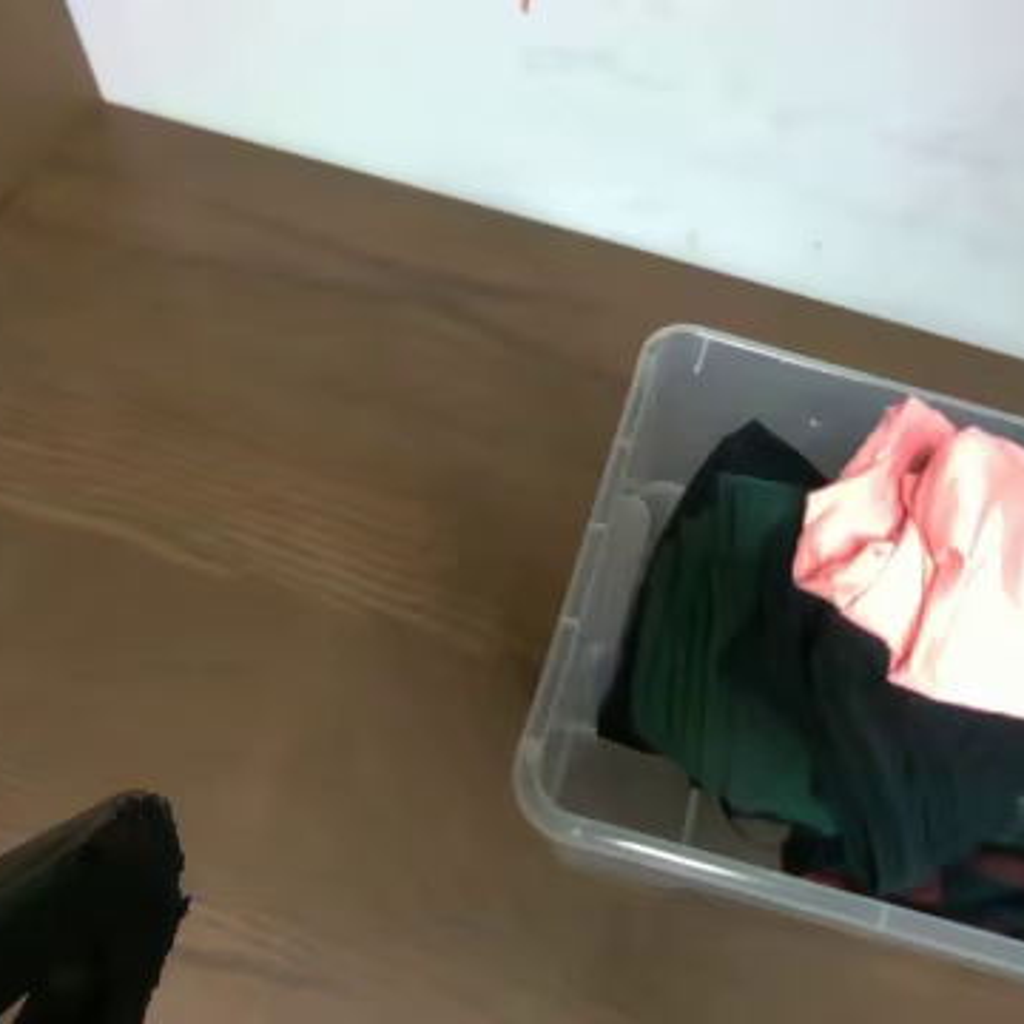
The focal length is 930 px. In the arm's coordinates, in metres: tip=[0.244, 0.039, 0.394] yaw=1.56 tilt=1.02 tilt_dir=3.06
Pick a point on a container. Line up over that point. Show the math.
Container: pixel (610, 800)
Spot straight below the gripper: below the image
Offset right in the image ≈ 0.059 m
Offset up in the image ≈ 0.112 m
Image right, in the arm's axes = (cos(yaw), sin(yaw)) = (cos(1.56), sin(1.56)) = (0.011, 1.000)
Image up, in the arm's axes = (-sin(yaw), cos(yaw)) = (-1.000, 0.011)
Move = offset right * image right + offset up * image up = 0.059 * (0.011, 1.000) + 0.112 * (-1.000, 0.011) = (-0.111, 0.060) m
Goal = tip + move = (0.244, 0.039) + (-0.111, 0.060) = (0.133, 0.099) m
Distance to move = sqrt((-0.111)^2 + 0.060^2) = 0.126 m
Lined up already (within 0.02 m)? 0.126 >= 0.02, so no
